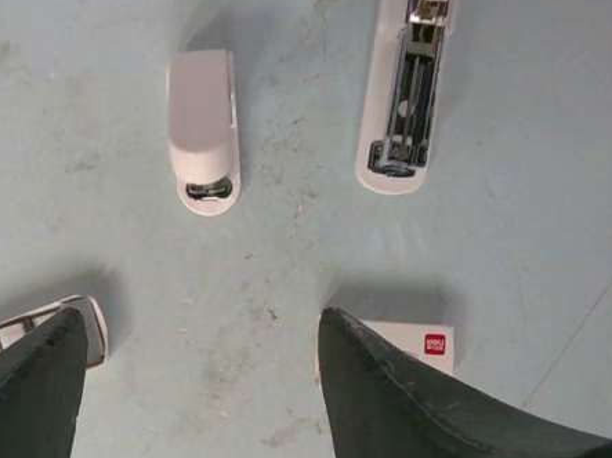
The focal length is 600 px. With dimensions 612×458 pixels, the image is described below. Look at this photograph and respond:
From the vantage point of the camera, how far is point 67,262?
9.92 inches

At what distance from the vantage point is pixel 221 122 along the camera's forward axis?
206 mm

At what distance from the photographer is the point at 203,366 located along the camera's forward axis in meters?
0.259

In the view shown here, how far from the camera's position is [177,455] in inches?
10.19

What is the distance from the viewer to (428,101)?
240mm

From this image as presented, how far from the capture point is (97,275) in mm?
254

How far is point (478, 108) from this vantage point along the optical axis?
0.887 ft

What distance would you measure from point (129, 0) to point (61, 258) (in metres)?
0.117

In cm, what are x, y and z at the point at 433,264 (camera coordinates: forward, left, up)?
(26.9, -5.3, -1.5)

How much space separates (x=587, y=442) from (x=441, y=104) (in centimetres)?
21.1

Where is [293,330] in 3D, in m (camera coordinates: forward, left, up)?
(0.263, 0.006, -0.045)

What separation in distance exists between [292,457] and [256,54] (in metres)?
0.178

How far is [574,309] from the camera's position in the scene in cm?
27.6

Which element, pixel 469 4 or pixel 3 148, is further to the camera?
pixel 469 4

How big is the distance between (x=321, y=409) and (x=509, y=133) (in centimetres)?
14.4

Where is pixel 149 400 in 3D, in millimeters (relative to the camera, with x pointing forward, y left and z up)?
(257, 70, -77)

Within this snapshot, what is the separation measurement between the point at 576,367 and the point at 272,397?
132 millimetres

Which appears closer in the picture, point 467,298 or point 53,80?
point 53,80

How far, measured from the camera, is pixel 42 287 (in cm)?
25.1

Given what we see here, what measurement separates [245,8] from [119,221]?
10.7cm
